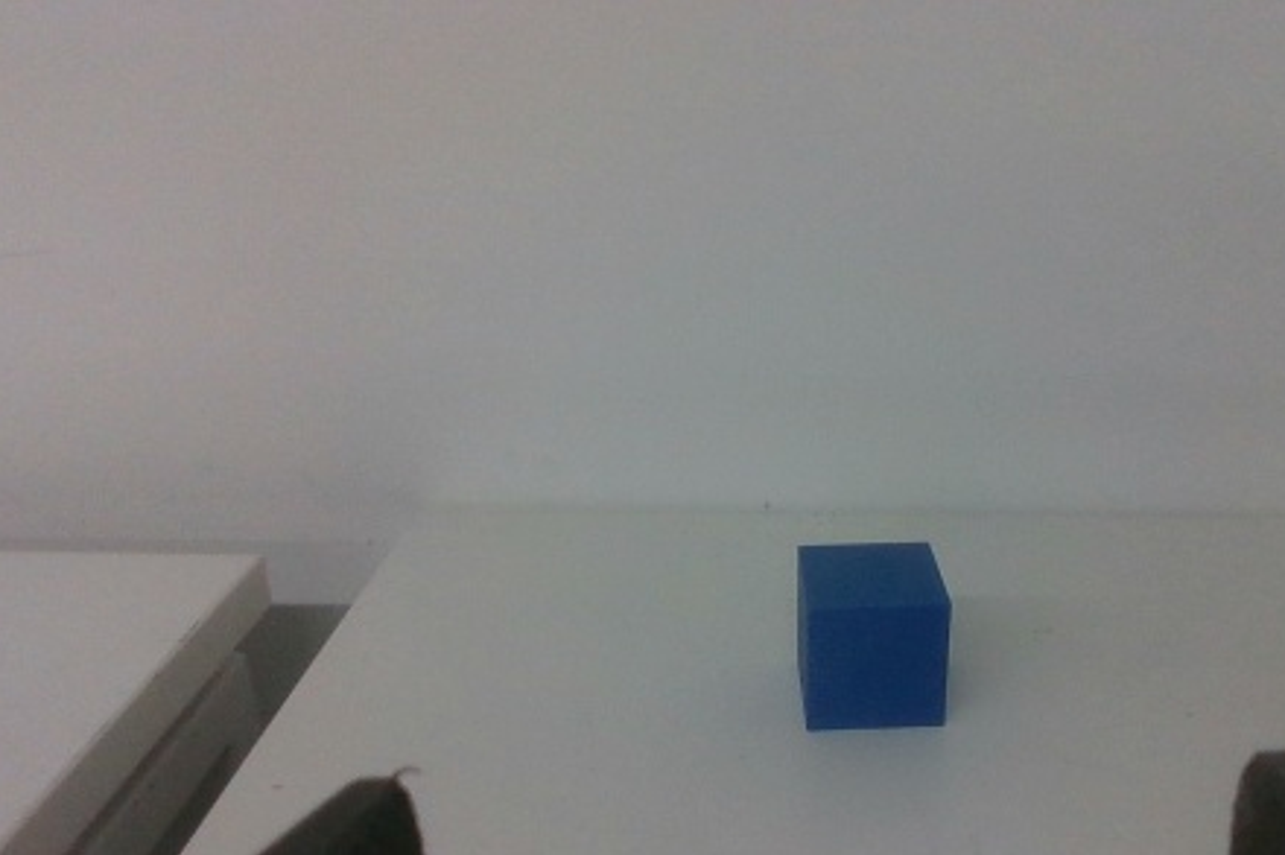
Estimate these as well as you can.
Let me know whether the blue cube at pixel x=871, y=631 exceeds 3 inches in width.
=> no
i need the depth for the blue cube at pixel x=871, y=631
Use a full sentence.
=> The blue cube at pixel x=871, y=631 is at a depth of 44.3 centimeters.
